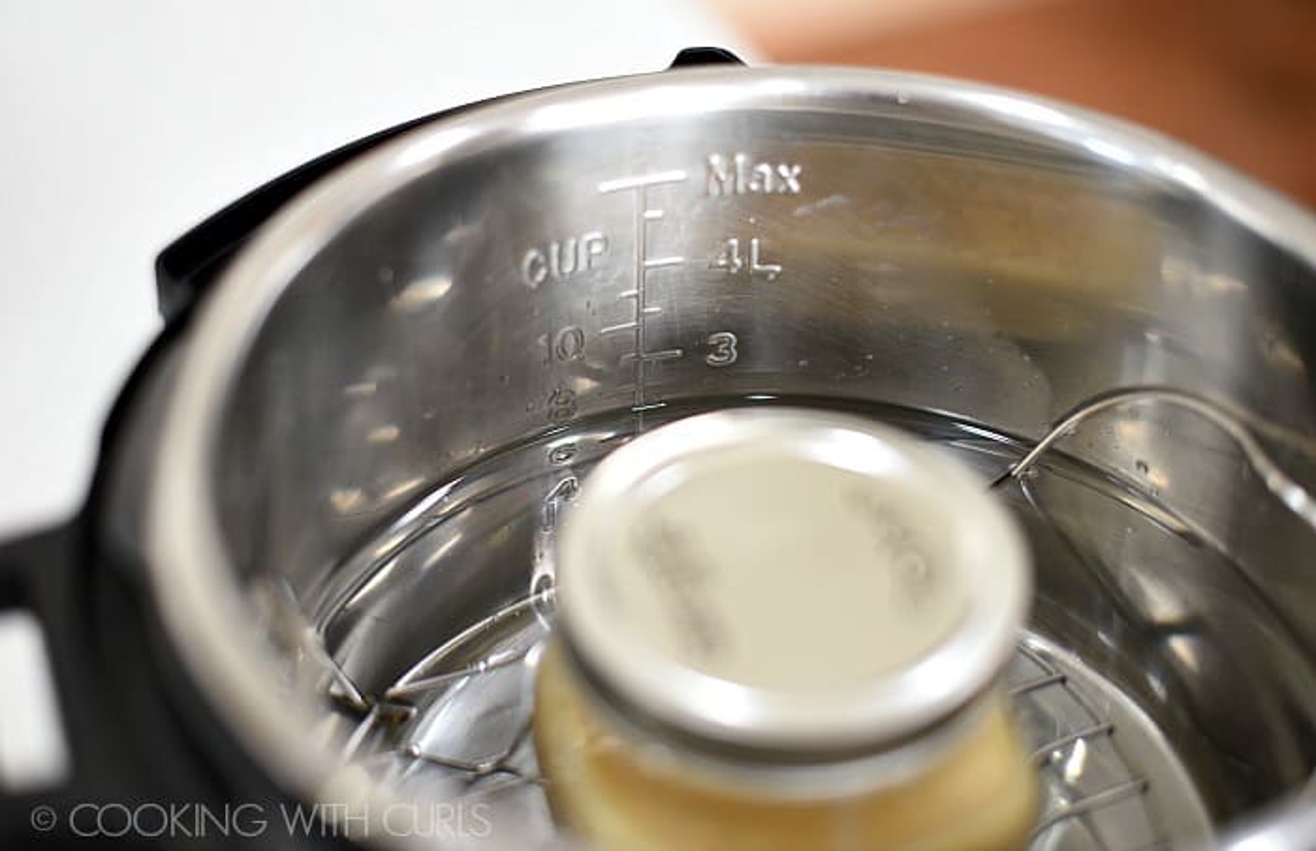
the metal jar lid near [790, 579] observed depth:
44.7 centimetres.
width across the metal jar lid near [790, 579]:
8.5 centimetres.
